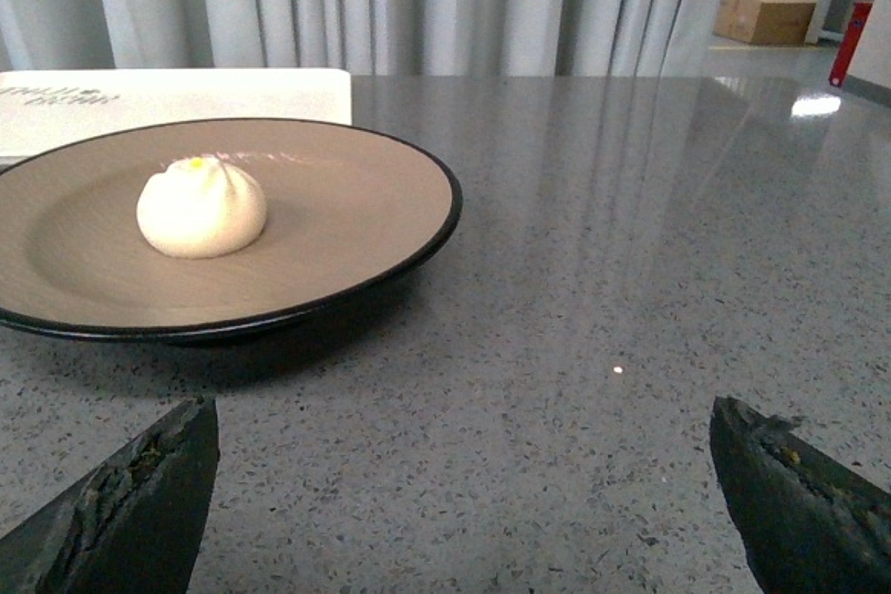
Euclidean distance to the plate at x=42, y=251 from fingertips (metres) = 0.23
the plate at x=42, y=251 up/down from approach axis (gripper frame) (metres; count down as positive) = 0.05
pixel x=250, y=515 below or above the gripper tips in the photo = below
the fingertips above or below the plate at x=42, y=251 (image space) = below
